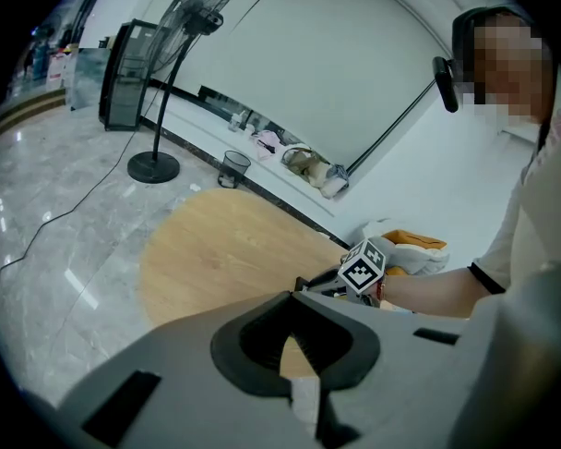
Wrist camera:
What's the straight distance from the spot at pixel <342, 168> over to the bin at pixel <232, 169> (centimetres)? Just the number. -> 98.1
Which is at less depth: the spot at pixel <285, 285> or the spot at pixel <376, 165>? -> spot at pixel <285, 285>
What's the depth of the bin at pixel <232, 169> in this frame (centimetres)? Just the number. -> 107.8
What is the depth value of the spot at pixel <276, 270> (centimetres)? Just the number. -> 35.6
